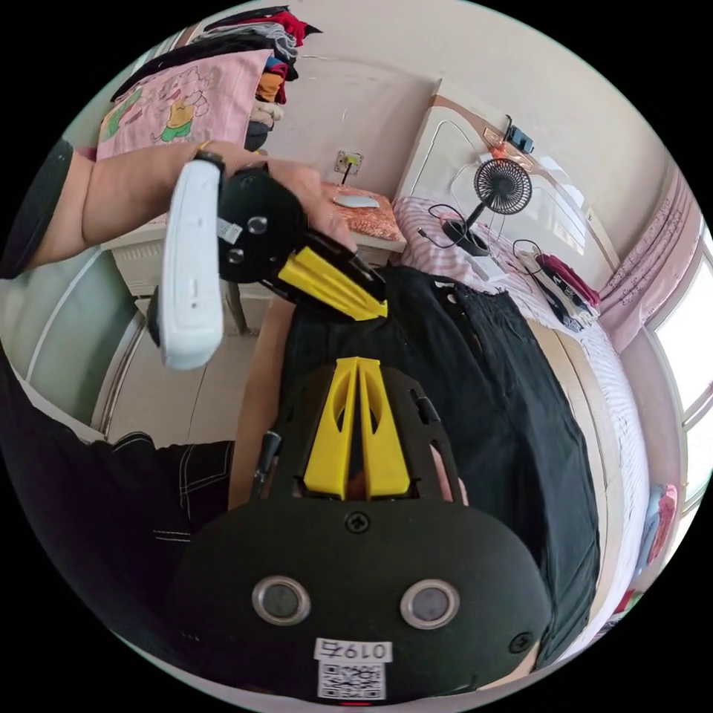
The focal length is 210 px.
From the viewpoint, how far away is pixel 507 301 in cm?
54.4

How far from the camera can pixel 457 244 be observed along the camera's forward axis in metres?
0.73

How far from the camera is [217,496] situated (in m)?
0.23

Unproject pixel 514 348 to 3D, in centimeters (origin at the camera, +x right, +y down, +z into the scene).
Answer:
(39.8, -3.3, 43.4)

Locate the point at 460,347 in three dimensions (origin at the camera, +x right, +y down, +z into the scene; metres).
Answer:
(0.196, -0.026, 0.360)

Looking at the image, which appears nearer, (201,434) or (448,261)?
(448,261)

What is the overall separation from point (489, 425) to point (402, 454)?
306 millimetres

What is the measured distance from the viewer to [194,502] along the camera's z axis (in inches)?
8.40

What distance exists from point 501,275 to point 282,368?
3.011ft

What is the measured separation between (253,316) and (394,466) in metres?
1.25

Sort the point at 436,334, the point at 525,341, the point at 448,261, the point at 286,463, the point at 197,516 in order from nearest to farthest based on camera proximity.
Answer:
the point at 286,463
the point at 197,516
the point at 436,334
the point at 525,341
the point at 448,261

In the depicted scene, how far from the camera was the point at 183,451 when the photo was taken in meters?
0.27

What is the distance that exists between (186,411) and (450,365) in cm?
136.8

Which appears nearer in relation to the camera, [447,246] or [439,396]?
[439,396]

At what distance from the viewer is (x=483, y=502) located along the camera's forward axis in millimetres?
225

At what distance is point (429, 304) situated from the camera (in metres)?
0.39

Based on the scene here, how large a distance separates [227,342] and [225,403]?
0.43 meters

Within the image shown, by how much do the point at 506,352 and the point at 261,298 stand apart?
1077mm

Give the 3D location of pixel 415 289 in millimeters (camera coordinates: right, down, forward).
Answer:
(123, -150, 406)

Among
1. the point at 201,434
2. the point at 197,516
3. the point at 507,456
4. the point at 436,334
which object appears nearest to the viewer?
the point at 197,516

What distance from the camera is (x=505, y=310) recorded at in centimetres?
51.8

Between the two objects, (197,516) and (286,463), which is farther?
(197,516)

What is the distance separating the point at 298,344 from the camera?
315 millimetres
